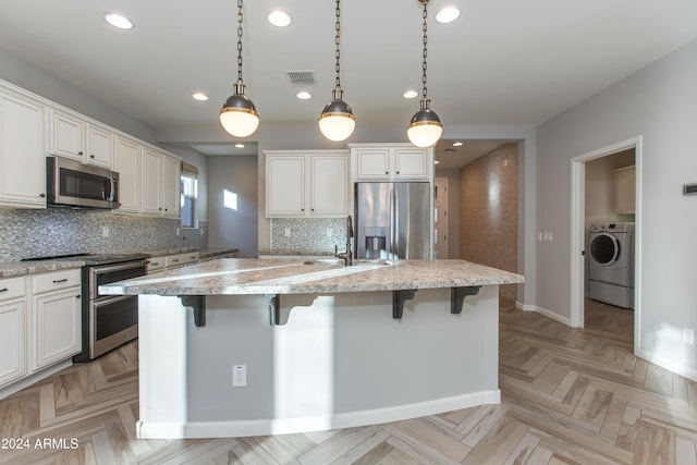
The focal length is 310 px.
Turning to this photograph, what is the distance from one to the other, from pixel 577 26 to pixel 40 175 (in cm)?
425

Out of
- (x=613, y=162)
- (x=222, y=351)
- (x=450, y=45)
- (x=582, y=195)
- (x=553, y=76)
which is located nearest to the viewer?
(x=222, y=351)

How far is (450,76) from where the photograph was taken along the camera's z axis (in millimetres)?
2955

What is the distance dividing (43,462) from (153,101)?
3375 mm

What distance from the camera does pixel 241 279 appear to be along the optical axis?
5.31 feet

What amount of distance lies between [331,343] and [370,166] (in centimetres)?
266

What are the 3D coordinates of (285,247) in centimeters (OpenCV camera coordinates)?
(-90, 22, 454)

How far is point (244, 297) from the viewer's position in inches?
68.7

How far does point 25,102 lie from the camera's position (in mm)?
2422

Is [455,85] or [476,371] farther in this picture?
[455,85]

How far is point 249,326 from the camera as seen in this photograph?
5.76 feet

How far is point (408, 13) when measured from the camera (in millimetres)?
2100

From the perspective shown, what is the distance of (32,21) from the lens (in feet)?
7.18

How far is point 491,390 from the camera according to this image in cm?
206

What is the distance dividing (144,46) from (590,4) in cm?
320

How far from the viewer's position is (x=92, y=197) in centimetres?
296

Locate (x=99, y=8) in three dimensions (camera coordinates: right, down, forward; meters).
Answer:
(-1.64, -1.48, 2.07)

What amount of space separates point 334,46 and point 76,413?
3121mm

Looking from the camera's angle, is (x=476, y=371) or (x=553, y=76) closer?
(x=476, y=371)

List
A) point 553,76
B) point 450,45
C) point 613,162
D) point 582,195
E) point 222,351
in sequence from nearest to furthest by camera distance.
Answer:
1. point 222,351
2. point 450,45
3. point 553,76
4. point 582,195
5. point 613,162

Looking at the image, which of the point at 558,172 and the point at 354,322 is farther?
the point at 558,172

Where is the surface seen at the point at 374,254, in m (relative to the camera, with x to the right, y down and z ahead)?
(0.32, 0.27, 3.92)

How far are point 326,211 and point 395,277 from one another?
2597 mm
